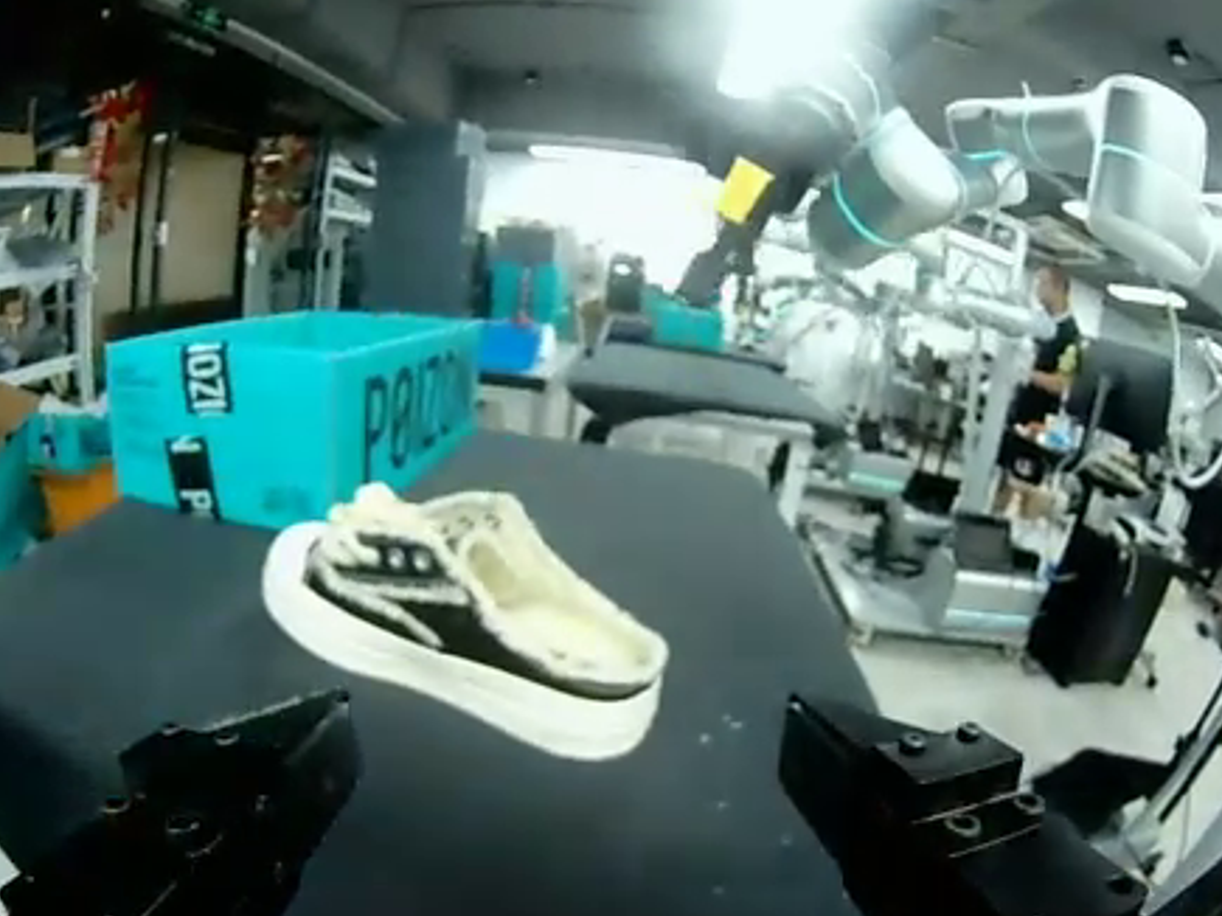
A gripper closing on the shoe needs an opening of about 11.6 cm.
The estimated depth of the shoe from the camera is 27.6 cm.
